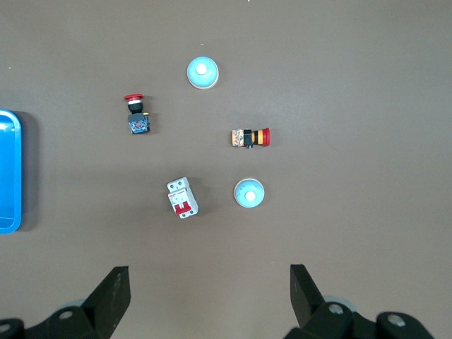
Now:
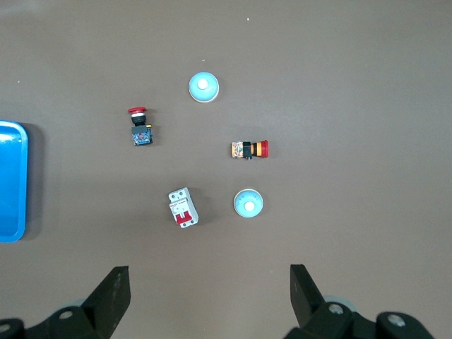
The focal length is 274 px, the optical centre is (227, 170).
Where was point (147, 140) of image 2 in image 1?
[145, 129]
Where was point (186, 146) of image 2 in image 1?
[185, 134]
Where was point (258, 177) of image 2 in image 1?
[259, 166]
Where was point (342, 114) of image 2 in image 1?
[346, 100]
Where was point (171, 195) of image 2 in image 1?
[170, 185]
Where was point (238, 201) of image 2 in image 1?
[238, 191]
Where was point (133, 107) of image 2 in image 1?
[130, 94]
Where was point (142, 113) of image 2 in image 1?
[139, 100]
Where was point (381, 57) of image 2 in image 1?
[388, 40]
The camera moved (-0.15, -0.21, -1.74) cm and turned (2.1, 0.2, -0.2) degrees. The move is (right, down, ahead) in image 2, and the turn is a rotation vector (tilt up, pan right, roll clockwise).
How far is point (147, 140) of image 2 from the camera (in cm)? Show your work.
In image 1: (145, 129)
Lens distortion: small
Without the rotation = (145, 129) rotated by (-2.1, -0.2, 0.2) degrees = (144, 139)
Parallax in x = 144 - 147 = -3 px, too small to triangulate
Estimated depth ≈ 57.3 cm
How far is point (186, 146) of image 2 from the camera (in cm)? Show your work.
In image 1: (185, 134)
Lens distortion: small
Without the rotation = (185, 134) rotated by (-2.1, -0.2, 0.2) degrees = (184, 144)
Parallax in x = 184 - 186 = -2 px, too small to triangulate
Estimated depth ≈ 60.1 cm
